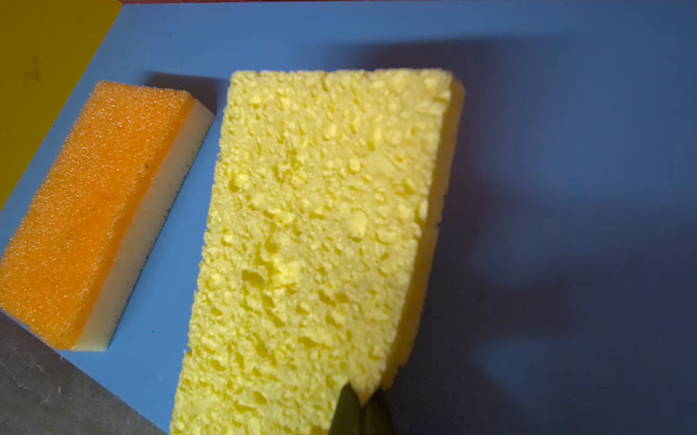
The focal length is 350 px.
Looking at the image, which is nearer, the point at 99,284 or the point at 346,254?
the point at 346,254

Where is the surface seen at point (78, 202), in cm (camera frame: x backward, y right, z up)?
(-16.6, -12.7, 0.7)

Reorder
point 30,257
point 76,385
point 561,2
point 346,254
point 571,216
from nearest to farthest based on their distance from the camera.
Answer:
point 346,254
point 571,216
point 561,2
point 30,257
point 76,385

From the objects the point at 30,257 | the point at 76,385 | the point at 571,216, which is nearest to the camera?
the point at 571,216

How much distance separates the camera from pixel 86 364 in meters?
0.160

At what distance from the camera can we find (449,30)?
0.151 meters

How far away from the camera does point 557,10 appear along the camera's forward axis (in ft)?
0.447

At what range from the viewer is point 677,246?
99 millimetres

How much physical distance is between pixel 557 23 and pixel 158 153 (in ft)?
0.584

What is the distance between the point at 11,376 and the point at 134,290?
13.80 inches

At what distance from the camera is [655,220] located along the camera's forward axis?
10.3cm

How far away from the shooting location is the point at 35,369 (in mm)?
367

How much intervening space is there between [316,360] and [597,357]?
0.079 metres

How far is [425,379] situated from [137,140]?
158mm

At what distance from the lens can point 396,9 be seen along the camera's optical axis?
0.164 m

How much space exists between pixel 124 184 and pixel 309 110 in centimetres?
10.9

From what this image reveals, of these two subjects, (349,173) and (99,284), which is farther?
(99,284)

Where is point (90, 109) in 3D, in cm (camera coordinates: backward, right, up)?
(-18.8, -13.8, 5.5)

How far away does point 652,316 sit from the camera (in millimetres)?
96

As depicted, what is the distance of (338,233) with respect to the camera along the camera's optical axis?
0.304ft

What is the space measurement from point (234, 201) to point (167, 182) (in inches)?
3.03

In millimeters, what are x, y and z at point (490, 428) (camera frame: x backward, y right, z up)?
(-102, 41, -57)

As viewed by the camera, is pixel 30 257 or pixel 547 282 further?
pixel 30 257
